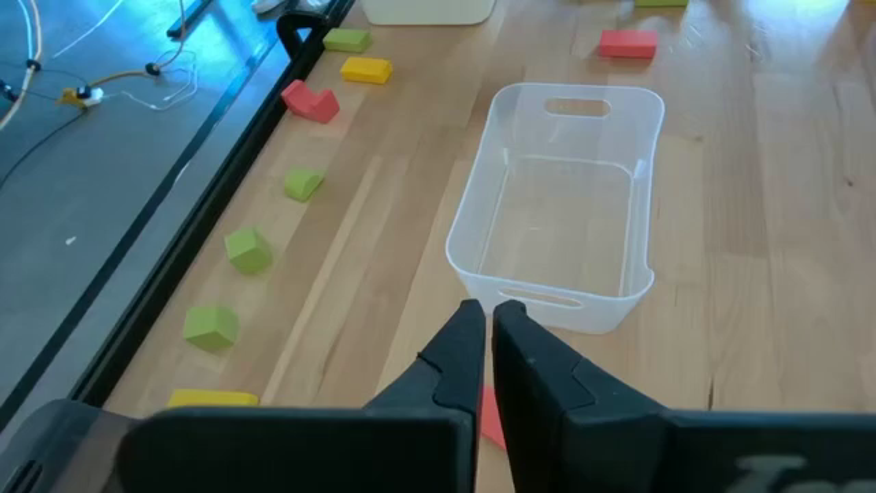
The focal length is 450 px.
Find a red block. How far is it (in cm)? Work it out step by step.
Position in the image: (311, 104)
Edge pixels: (282, 92), (338, 110)
Span in pixels = sqrt((338 - 282)^2 + (110 - 92)^2) = 59 px
Actual span: about 7.2 cm
Distance from the camera = focal length * actual span / span in pixels = 450 * 7.2 / 59 = 54.9 cm
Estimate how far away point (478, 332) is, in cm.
8.9
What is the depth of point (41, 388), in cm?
132.5
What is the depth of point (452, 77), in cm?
55.3
